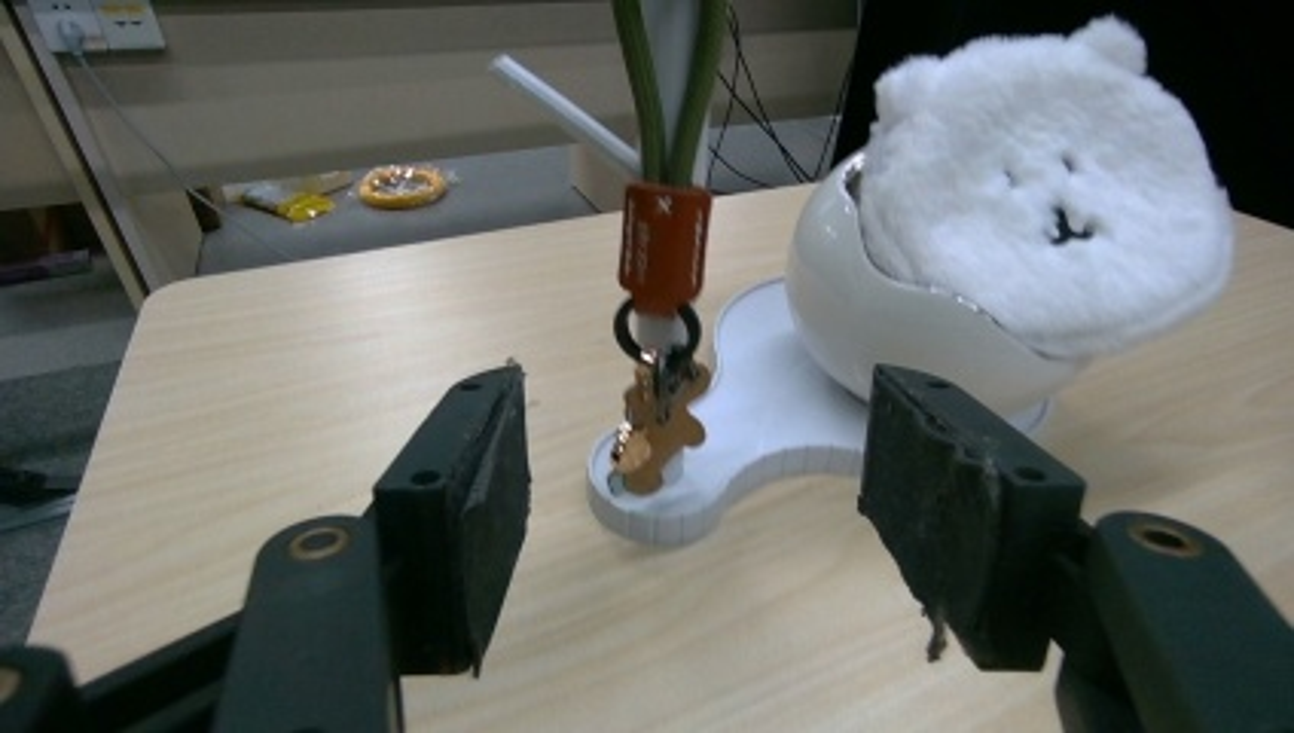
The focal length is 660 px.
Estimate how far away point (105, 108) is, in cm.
125.2
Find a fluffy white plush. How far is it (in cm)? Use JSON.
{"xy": [1045, 200], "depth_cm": 25.5}
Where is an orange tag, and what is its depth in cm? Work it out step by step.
Pixel: (666, 212)
Opposite edges: (656, 312), (669, 187)
Size in the image = sqrt((669 - 656)**2 + (312 - 187)**2) = 126 px
True size ~ 3.7 cm
Depth = focal length * true size / size in the image = 660 * 3.7 / 126 = 19.4 cm
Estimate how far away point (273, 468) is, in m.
0.283
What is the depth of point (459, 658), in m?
0.073
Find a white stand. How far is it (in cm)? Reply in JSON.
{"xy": [782, 419], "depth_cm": 29.8}
